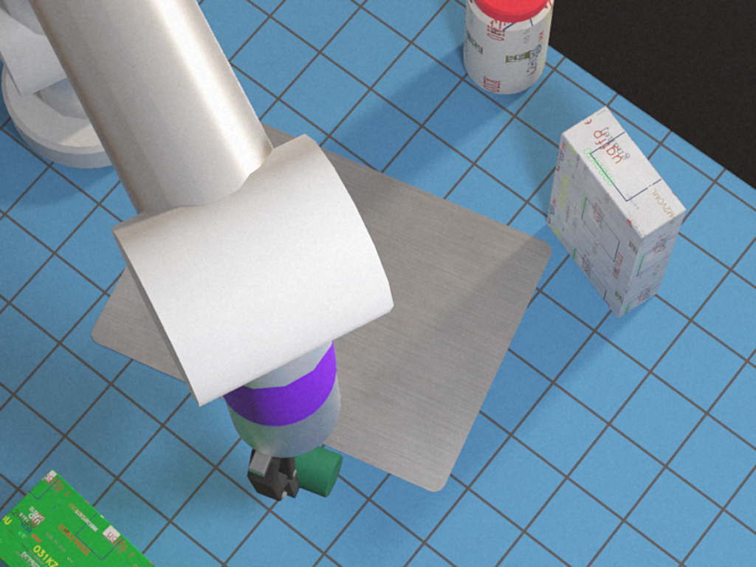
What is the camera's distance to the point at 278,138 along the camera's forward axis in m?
1.49

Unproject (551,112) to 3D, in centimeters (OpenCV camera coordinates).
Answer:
(13.1, -12.9, 149.0)

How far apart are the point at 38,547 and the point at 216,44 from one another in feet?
1.52

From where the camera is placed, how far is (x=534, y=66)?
4.796ft

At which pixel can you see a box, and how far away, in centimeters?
(613,212), 130.3 centimeters

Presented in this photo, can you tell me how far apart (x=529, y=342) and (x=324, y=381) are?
39.5 centimetres

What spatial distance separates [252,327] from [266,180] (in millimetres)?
70

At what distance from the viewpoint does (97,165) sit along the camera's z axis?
147.3cm

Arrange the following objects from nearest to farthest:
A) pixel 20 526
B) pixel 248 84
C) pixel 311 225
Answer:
pixel 311 225 → pixel 20 526 → pixel 248 84

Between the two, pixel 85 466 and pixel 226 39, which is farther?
pixel 226 39

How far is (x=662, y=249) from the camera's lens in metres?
1.34

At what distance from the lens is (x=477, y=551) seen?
137.9 cm

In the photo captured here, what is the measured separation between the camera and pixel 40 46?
4.342ft

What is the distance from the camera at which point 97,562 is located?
1294 mm

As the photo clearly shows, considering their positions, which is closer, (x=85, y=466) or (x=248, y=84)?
(x=85, y=466)

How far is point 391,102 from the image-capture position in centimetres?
149.6

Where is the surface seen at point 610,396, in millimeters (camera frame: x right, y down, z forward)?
(166, 80, 1415)

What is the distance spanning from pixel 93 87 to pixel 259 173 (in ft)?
0.30
